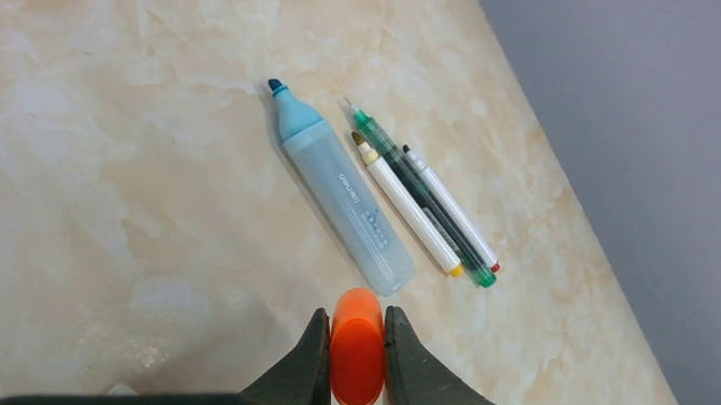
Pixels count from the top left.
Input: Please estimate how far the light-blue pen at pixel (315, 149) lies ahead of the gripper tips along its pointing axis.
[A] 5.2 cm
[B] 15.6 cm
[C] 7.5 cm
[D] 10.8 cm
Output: [C]
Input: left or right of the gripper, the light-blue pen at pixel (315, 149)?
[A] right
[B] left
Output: [B]
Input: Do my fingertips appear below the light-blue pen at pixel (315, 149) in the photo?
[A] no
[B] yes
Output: [B]
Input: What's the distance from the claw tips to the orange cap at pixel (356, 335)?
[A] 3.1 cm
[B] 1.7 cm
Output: [A]
